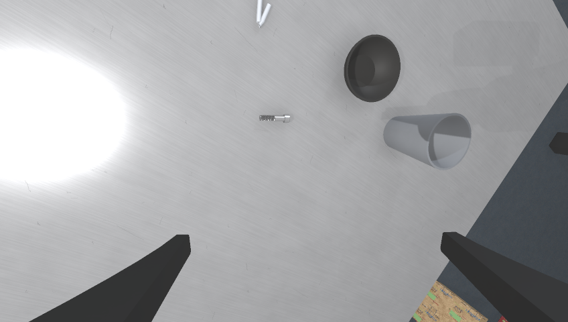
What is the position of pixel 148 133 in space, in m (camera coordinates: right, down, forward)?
(-0.175, -0.036, 0.330)

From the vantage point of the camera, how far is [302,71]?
37.3cm

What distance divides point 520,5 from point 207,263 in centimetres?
71.7

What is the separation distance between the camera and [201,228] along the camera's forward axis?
0.38 m

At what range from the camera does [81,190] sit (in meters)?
0.32

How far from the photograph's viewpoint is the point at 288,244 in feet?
1.44

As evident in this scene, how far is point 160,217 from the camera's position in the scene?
1.182ft

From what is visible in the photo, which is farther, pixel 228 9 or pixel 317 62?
pixel 317 62

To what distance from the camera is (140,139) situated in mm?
329

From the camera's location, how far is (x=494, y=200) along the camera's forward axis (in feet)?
5.79

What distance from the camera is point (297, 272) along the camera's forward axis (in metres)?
0.46

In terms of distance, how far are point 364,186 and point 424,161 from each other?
4.58 inches

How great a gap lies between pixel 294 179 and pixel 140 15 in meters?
0.29

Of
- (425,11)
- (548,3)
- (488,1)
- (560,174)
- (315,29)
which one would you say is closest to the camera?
(315,29)

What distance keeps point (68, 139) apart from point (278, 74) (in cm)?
27.4

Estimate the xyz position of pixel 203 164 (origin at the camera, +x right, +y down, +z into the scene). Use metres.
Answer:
(-0.114, 0.004, 0.361)

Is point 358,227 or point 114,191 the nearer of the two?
point 114,191
